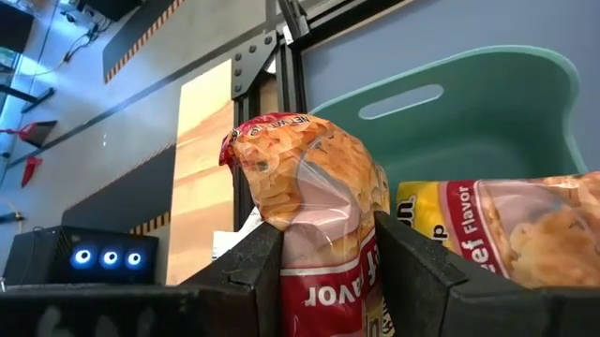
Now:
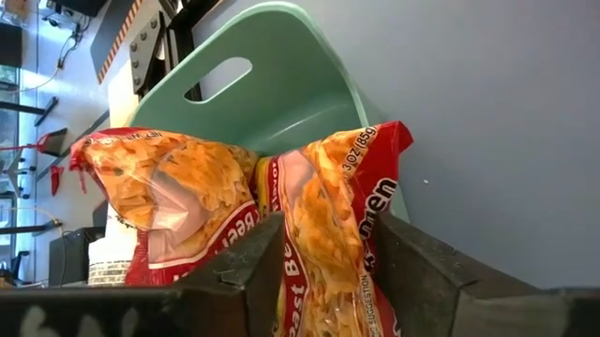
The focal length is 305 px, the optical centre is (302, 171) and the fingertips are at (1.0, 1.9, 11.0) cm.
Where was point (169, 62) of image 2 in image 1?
[281, 76]
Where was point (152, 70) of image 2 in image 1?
[256, 81]
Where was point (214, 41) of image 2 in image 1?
[427, 69]
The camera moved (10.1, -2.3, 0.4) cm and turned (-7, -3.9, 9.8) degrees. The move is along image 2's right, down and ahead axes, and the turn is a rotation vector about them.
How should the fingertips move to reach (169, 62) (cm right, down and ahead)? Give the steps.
Same point in image 1: (281, 76)
Lens distortion: small
Without the rotation = (281, 76) rotated by (7, 3.9, -9.8) degrees = (281, 37)
Disparity in x = 281 - 169 = 112 px
Pixels from centre = 281 - 302 = -21 px
Depth = (focal length * move right - pixels from centre * move ahead) / disparity = (305 * 10.1 - (-21) * 0.4) / 112 = (3080.5 - (-8.4)) / 112 = 3088.9 / 112 = 27.6 cm
Right of the camera: about -12.2 cm
Down from the camera: about -10.0 cm
From the fingertips = (right, down, depth) - fingertips = (-12.2, -10.0, 27.6) - (1.0, 1.9, 11.0) = (-13.2, -11.9, 16.6) cm
Between the fingers? no
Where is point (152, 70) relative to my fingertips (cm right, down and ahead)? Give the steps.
Same point in image 1: (256, 81)
Lens distortion: small
Without the rotation = (256, 81) rotated by (7, 3.9, -9.8) degrees = (257, 48)
Disparity in x = 257 - 152 = 105 px
Pixels from centre = 257 - 302 = -45 px
Depth = (focal length * move right - pixels from centre * move ahead) / disparity = (305 * 10.1 - (-45) * 0.4) / 105 = (3080.5 - (-18)) / 105 = 3098.5 / 105 = 29.5 cm
Right of the camera: about -14.7 cm
Down from the camera: about -9.9 cm
From the fingertips = (right, down, depth) - fingertips = (-14.7, -9.9, 29.5) - (1.0, 1.9, 11.0) = (-15.7, -11.8, 18.5) cm
Between the fingers? no
